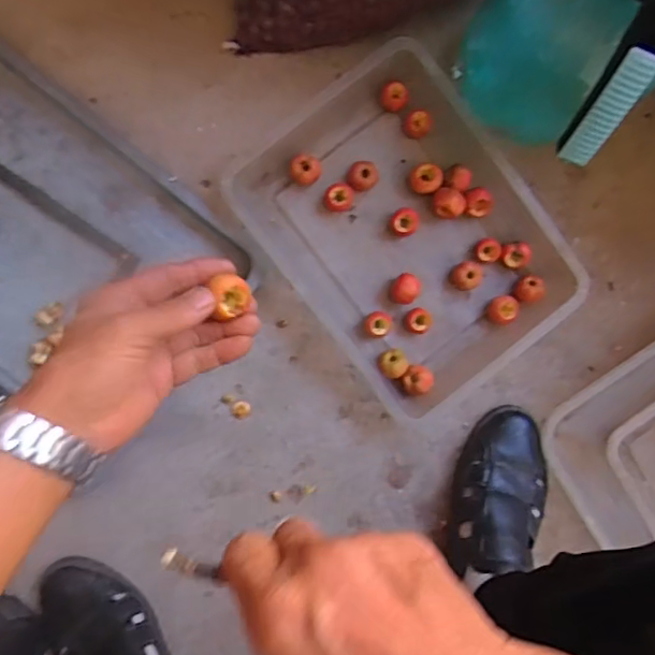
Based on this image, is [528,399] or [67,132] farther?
[528,399]

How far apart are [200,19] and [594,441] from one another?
1.966 feet

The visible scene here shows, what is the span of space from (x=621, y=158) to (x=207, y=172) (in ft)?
1.426

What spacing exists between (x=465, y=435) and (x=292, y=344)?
0.214 meters

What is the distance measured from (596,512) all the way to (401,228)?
36.0cm

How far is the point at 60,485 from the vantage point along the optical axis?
1.010ft

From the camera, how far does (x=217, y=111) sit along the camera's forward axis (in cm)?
61.4

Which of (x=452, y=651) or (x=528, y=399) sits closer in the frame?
(x=452, y=651)

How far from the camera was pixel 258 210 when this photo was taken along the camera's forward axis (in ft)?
2.033

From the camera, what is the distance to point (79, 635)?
580 millimetres

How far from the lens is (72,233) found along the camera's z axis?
59.8 cm

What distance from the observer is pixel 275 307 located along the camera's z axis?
0.626 metres

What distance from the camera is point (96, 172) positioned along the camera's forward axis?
602 millimetres

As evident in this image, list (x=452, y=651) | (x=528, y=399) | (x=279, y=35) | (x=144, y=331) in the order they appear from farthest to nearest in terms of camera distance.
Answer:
1. (x=528, y=399)
2. (x=279, y=35)
3. (x=144, y=331)
4. (x=452, y=651)

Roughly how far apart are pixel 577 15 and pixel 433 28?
0.555ft

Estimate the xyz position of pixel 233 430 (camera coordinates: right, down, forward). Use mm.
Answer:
(-98, 107, 628)

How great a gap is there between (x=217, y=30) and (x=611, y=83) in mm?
389

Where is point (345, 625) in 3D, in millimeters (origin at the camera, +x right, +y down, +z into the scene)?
(6, 100, 202)

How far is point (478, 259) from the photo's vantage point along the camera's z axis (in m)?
0.633

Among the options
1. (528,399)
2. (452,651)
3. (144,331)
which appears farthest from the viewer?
(528,399)

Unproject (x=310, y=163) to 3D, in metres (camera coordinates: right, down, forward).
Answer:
(-0.017, -0.162, 0.600)

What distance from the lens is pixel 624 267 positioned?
0.662 meters

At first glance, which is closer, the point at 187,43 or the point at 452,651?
the point at 452,651
